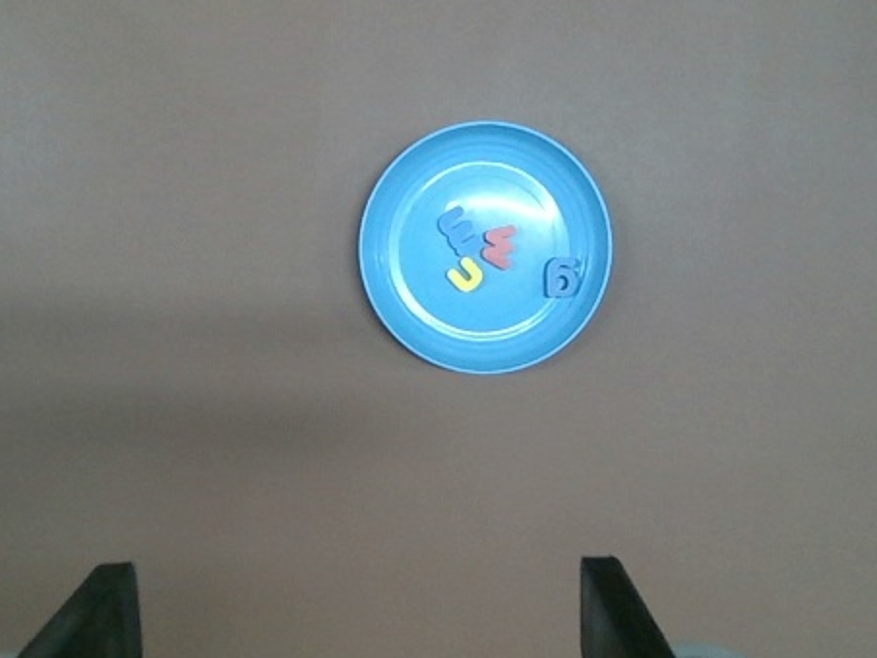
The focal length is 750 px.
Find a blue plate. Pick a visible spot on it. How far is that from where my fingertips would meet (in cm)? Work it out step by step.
Where the fingertips would meet: at (361, 569), depth ≈ 16.4 cm
Blue plate: at (486, 235), depth ≈ 59.8 cm
Ahead = object depth − fingertip depth = 59.8 − 16.4 = 43.4 cm
Right of the fingertips ≈ 7.2 cm
Down from the fingertips ≈ -10.9 cm
Total distance = √(ahead² + right² + down²) = √(43.4² + 7.2² + (-10.9)²) = 45.3 cm
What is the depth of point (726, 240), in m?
0.604
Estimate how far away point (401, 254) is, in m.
0.602
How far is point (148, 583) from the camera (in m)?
0.635
